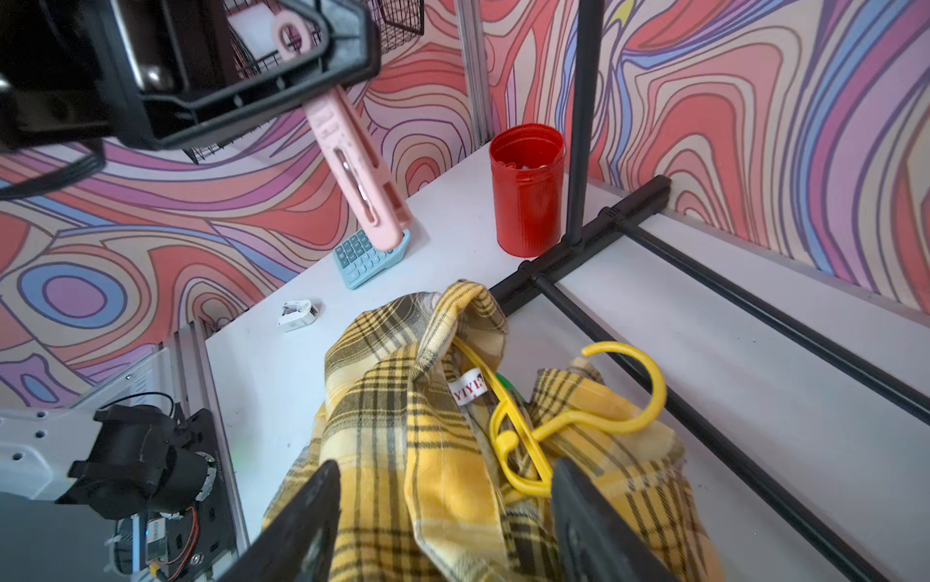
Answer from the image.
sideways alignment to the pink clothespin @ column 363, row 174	Left by 3.3 centimetres.
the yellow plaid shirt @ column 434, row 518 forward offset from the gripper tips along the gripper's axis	3.8 centimetres.
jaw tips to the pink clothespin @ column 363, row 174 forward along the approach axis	6.3 centimetres.
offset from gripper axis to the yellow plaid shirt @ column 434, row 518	Left by 0.9 centimetres, then down by 8.4 centimetres.
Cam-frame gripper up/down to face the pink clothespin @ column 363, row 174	Up.
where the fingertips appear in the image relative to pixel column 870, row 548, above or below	Above.
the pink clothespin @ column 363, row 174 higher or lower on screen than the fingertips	Higher.
